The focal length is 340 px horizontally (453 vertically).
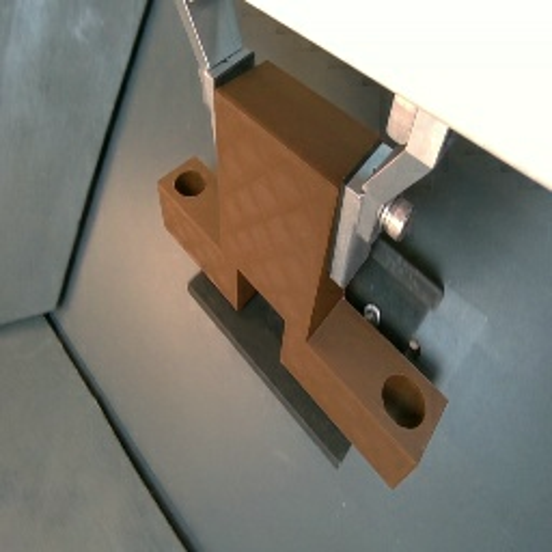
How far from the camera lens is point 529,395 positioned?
0.541 feet

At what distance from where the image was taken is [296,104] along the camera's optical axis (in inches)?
5.11

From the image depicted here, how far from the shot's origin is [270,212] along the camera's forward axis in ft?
0.446

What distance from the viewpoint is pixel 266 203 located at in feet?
0.444

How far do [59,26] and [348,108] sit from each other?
22.7cm

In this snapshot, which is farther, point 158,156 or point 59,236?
point 59,236

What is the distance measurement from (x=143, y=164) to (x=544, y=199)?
26.9 centimetres

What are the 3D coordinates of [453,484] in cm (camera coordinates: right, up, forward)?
(10.0, -8.5, 18.2)

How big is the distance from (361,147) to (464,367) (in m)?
0.117

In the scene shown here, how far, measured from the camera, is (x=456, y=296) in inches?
7.02

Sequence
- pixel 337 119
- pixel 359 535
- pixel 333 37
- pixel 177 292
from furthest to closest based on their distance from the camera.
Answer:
1. pixel 177 292
2. pixel 359 535
3. pixel 337 119
4. pixel 333 37

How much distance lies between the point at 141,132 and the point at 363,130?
0.216 meters

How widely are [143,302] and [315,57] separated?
197 millimetres

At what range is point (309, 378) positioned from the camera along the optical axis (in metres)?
0.171

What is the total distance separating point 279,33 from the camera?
0.721 feet

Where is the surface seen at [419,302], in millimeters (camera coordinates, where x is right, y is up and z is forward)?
(81, -11, 181)

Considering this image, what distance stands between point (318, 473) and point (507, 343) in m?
0.124

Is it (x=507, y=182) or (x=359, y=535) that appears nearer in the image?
(x=507, y=182)

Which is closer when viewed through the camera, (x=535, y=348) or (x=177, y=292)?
(x=535, y=348)

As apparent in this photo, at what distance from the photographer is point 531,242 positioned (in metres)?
0.163

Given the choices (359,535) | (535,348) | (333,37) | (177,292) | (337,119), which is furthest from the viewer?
(177,292)

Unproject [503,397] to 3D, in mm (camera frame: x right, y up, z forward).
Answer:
(119, -47, 170)

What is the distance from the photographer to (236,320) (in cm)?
20.4
